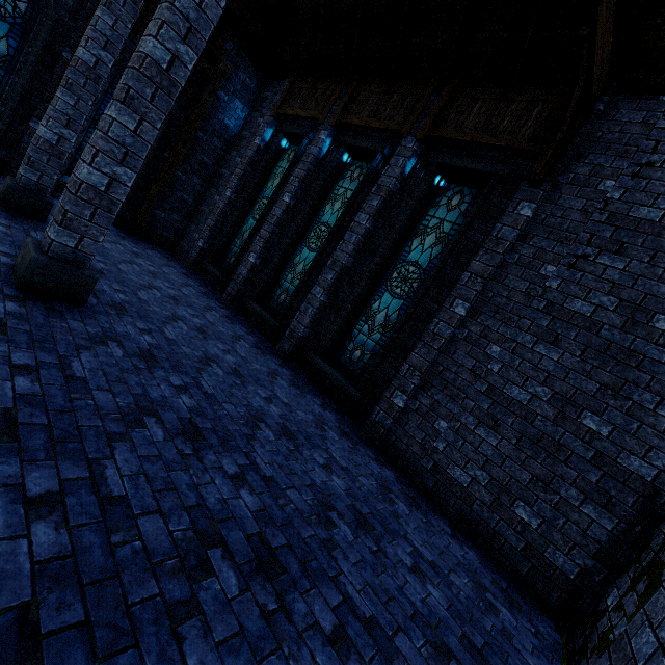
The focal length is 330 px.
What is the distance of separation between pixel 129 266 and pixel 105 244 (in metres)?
1.25

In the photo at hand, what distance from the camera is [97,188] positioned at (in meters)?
4.08

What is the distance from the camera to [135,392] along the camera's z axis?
11.6 ft

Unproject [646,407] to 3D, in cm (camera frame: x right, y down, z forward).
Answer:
(398, 95, 421)

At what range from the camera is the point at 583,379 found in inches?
183

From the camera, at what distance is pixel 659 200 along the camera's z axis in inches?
184

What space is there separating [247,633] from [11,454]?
189 centimetres

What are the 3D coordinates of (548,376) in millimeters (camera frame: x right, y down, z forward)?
(3166, 648, 4883)

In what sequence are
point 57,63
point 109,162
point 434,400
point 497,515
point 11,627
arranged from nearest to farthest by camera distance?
point 11,627, point 109,162, point 497,515, point 434,400, point 57,63

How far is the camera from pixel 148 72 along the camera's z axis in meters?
3.88

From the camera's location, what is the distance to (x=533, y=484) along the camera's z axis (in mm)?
4660

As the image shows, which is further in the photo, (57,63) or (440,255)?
(57,63)

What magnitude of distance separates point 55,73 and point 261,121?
5.47 metres

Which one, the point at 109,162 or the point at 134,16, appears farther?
the point at 134,16

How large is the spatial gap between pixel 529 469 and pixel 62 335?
6.21 m

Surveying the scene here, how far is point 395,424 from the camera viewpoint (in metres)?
6.00

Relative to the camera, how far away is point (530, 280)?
5.34 meters

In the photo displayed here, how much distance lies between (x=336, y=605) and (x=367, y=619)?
29 centimetres

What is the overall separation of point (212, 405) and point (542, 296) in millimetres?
5109

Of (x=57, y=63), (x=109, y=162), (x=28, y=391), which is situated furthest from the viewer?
(x=57, y=63)

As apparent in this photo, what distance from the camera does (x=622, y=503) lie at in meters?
4.11

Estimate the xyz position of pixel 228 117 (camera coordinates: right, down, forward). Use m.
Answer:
(-3.64, -7.48, 11.59)

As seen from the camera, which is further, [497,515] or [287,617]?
[497,515]
